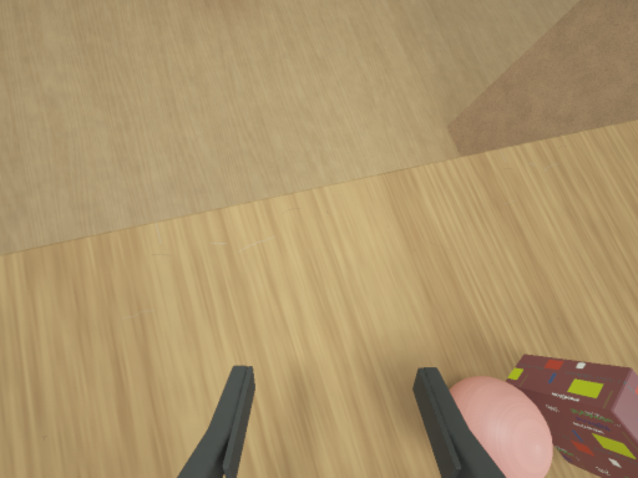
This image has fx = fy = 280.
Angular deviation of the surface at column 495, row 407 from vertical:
41 deg
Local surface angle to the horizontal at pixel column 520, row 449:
20 deg
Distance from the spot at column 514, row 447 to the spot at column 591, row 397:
7.2 cm
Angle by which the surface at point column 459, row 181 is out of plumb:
90 deg
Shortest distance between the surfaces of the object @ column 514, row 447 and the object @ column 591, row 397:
2.0 cm
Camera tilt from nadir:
21 deg
